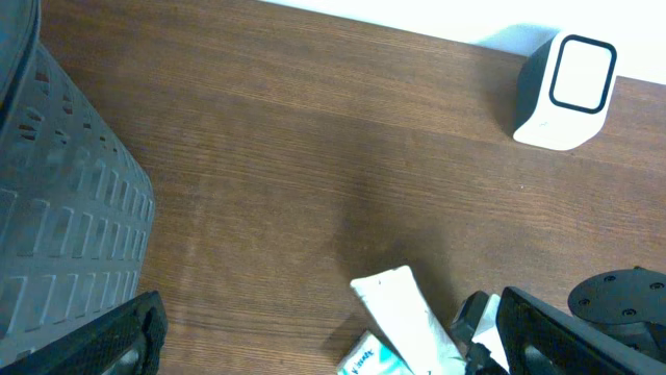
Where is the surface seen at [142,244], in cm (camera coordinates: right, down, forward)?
(-19.8, 5.7, 34.7)

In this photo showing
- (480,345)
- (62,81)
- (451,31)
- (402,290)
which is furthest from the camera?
(451,31)

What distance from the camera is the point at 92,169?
221mm

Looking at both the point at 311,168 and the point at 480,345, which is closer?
the point at 480,345

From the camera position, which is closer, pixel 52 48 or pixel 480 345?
pixel 480 345

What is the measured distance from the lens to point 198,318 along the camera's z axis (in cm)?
35.6

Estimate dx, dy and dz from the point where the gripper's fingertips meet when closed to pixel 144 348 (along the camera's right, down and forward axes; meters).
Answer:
(-0.049, 0.008, -0.008)

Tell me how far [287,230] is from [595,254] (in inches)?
15.69

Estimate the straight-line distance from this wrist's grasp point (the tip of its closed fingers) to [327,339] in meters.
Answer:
0.302

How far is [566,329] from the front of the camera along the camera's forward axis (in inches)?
2.68

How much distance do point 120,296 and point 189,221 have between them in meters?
0.102

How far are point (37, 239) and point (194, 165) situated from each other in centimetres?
22.9

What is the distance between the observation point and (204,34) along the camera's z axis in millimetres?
438

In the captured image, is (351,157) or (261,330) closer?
(261,330)

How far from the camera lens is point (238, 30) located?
1.463 ft

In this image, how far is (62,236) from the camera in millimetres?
197

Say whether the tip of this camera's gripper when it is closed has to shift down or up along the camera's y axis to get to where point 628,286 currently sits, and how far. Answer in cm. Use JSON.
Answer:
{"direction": "down", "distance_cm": 2.9}

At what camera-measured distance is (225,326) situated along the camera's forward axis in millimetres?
358

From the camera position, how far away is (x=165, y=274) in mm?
362

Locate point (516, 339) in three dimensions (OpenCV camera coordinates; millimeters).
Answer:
(45, 37, 82)

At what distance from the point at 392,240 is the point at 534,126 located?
0.231 metres

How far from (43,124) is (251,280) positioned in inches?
9.90

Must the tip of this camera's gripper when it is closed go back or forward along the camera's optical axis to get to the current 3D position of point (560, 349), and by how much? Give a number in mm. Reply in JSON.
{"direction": "back", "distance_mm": 28}

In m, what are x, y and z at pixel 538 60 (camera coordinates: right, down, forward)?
(0.260, -0.162, 0.425)

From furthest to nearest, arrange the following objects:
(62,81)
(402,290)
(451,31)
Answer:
(451,31)
(402,290)
(62,81)

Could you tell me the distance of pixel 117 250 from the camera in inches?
11.08

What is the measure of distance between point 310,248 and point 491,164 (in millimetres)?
263
